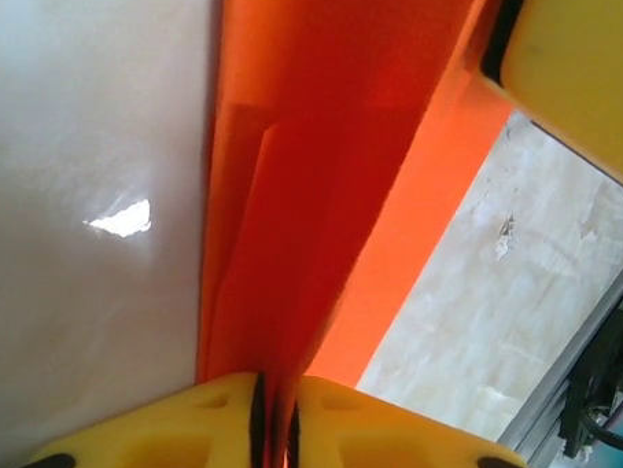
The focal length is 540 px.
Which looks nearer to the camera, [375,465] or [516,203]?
[375,465]

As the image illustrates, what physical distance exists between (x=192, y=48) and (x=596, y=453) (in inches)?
22.80

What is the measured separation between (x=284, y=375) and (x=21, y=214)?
0.151 feet

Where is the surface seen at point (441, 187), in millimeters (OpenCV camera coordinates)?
(29, -11, 126)

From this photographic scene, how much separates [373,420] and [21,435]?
0.04 metres

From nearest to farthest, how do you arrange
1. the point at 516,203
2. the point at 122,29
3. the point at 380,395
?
the point at 122,29 < the point at 380,395 < the point at 516,203

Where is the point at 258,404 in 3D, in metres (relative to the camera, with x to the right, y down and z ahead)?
(-0.008, 0.025, 0.080)

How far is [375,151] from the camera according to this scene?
71 millimetres

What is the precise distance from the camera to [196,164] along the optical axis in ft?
0.24

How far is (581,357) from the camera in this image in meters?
0.33

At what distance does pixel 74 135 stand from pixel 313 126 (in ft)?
0.10

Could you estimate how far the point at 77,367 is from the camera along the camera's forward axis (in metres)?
0.07

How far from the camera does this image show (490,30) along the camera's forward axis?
0.222 feet

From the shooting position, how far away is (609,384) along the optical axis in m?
0.36

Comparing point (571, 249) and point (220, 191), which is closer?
point (220, 191)

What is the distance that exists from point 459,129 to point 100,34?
0.08 m

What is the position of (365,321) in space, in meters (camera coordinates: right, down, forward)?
(0.011, 0.019, 0.119)

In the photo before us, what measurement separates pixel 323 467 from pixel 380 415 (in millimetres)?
15

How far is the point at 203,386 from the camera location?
8.4 cm

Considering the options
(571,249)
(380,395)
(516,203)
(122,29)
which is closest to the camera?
(122,29)

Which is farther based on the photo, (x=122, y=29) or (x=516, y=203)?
(x=516, y=203)

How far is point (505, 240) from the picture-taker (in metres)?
0.17

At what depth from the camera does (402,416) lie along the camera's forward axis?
7.7cm
